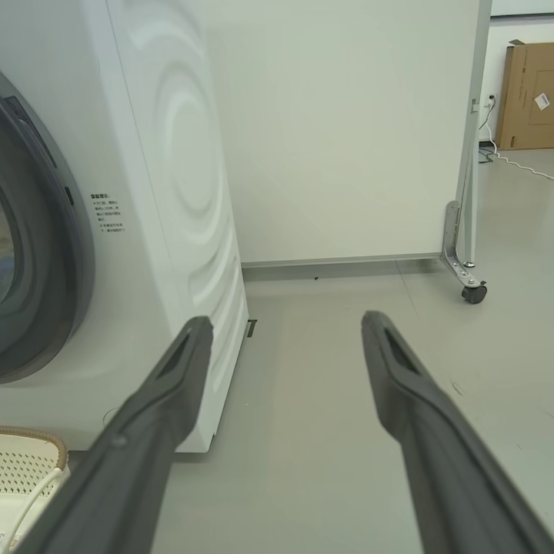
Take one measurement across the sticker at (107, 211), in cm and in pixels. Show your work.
Actual size ≈ 4.5 cm
Edges: (103, 193), (114, 233)
Size in pixels = √((114 - 103)² + (233 - 193)²) = 41 px
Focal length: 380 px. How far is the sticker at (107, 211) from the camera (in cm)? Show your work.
Depth = focal length · actual size / size in pixels = 380 · 4.5 / 41 = 41.7 cm
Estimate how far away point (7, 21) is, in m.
0.342
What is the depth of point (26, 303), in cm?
47.5
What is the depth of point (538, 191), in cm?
185.9
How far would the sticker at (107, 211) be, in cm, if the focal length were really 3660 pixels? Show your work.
Depth = focal length · actual size / size in pixels = 3660 · 4.5 / 41 = 401.7 cm
